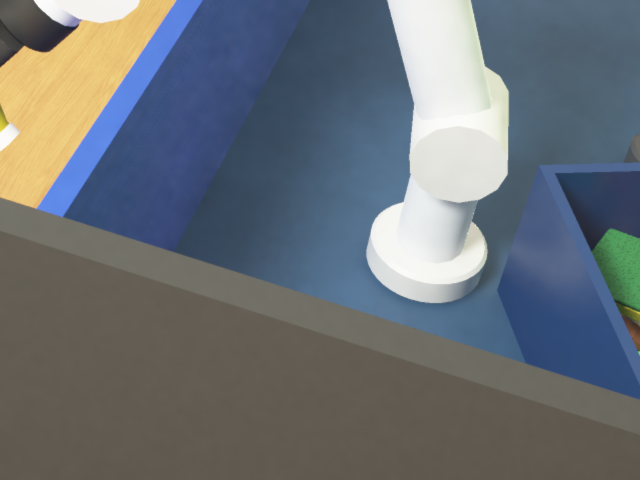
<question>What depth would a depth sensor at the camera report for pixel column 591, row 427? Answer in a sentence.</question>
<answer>Pixel column 591, row 427 sits about 0.63 m away.</answer>
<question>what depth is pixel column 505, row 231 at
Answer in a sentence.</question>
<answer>That's 1.56 m.</answer>
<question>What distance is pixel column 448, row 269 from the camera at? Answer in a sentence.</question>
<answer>I'd say 1.45 m.</answer>
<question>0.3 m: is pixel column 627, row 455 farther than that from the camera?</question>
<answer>Yep.</answer>
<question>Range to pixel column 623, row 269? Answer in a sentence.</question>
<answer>It's about 1.36 m away.</answer>
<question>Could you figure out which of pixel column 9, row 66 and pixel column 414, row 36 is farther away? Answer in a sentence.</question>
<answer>That would be pixel column 9, row 66.</answer>
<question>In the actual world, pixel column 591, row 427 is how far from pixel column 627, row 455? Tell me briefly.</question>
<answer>~0.02 m</answer>
